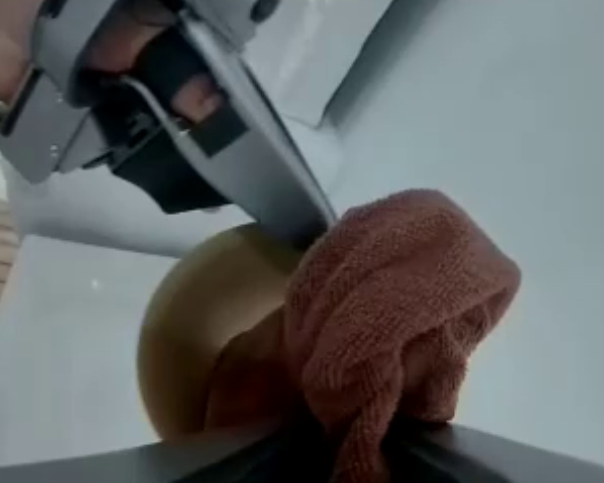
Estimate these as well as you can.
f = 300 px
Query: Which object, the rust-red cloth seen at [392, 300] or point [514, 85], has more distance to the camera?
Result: My answer is point [514, 85].
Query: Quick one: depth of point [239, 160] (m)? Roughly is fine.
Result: Depth: 0.11 metres.
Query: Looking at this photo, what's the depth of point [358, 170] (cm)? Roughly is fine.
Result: Looks like 43 centimetres.
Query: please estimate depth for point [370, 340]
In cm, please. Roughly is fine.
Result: Maybe 7 centimetres.
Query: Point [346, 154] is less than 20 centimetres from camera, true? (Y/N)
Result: N
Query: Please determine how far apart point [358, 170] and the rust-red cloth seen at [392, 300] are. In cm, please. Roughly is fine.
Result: It comes to 38 centimetres.
